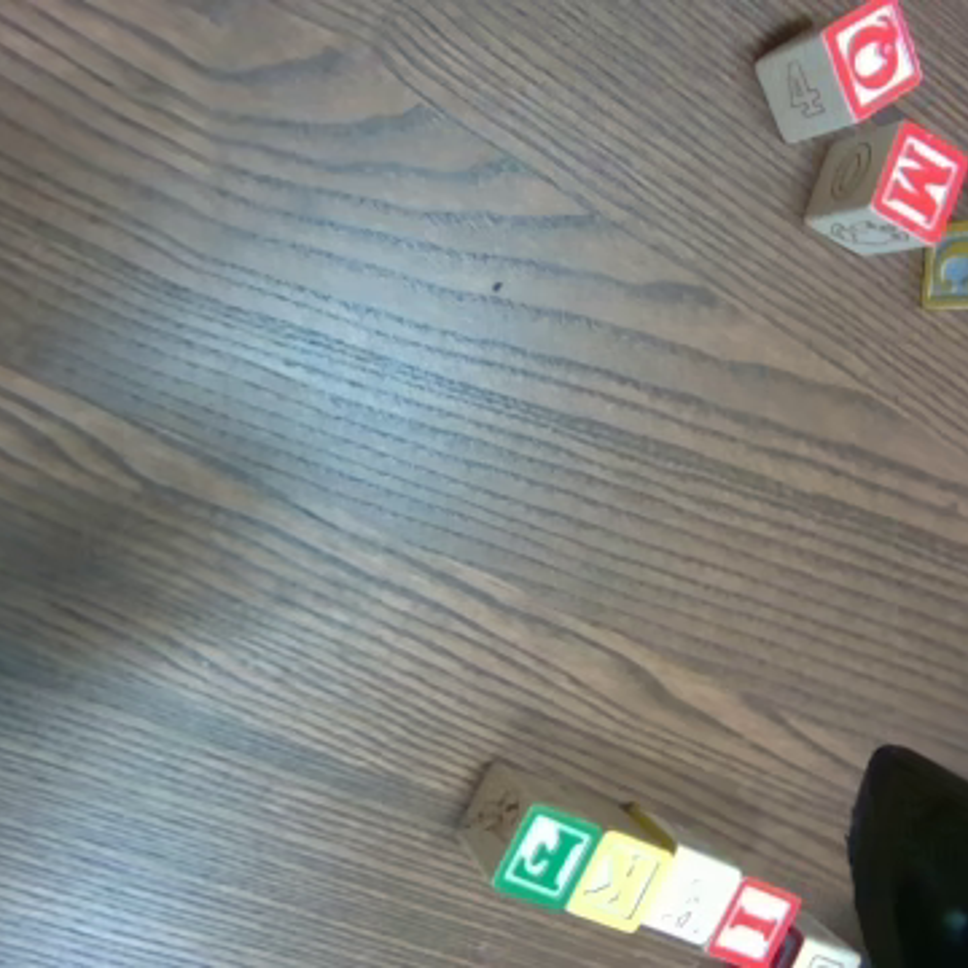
Which vertical line of a 3x3 composition grid lies closer to the pale block at (885, 189): right or left?
A) right
B) left
A
With scissors working up from the picture's bottom, which of the yellow block at (625, 875) or the pale block at (885, 189) do they reach first?
A) the yellow block
B) the pale block
A
With the camera turning leftward, would whatever is at the centre of the current view leave the shot earlier or later than the pale block at (885, 189)?
A) later
B) earlier
A
